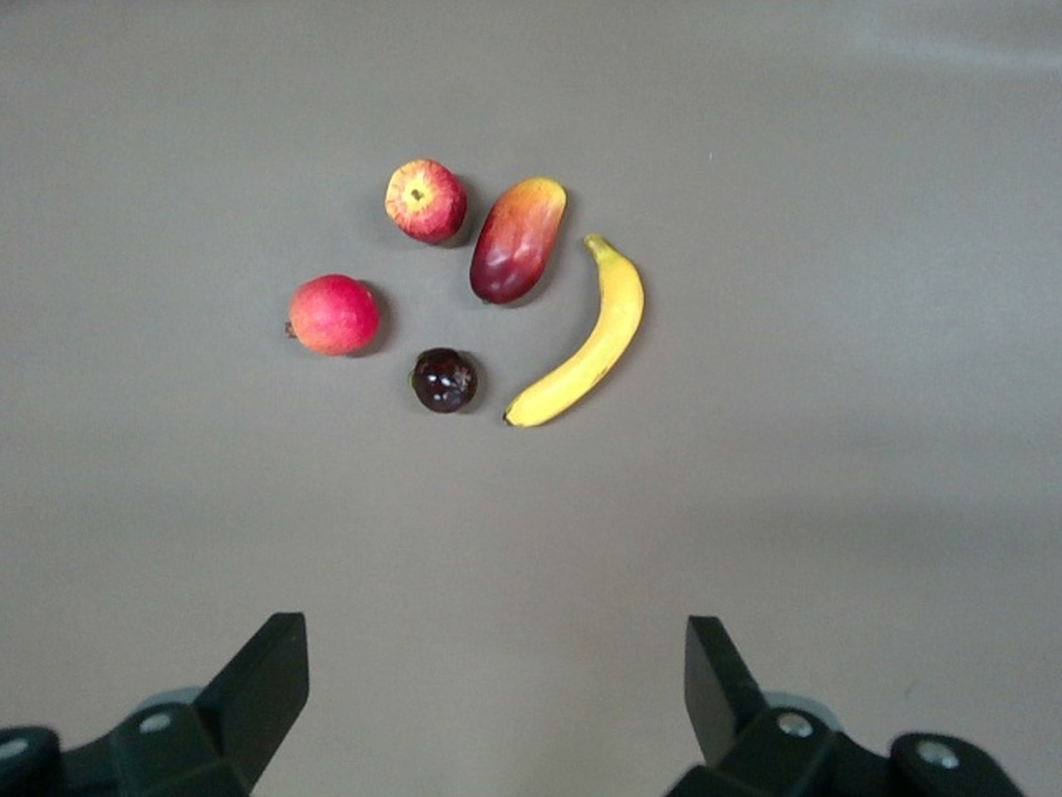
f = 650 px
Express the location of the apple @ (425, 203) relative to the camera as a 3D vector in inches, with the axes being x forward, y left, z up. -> (22.0, 3.8, 6.9)
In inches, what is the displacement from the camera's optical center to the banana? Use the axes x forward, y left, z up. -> (22.9, -0.3, 0.2)
